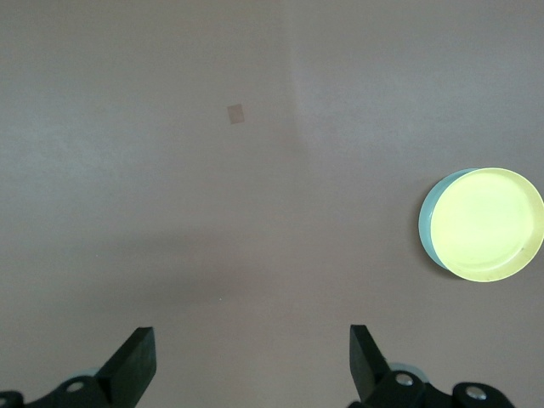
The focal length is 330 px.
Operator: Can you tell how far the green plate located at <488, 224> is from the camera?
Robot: Approximately 54.6 cm.
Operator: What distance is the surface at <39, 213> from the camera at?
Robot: Looks like 56.4 cm.
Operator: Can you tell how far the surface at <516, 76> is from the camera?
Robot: Close to 52.9 cm.
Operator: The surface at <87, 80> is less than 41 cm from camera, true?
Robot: no
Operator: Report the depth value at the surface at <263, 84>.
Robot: 53.5 cm or so.
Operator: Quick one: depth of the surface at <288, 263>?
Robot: 56.8 cm, roughly.
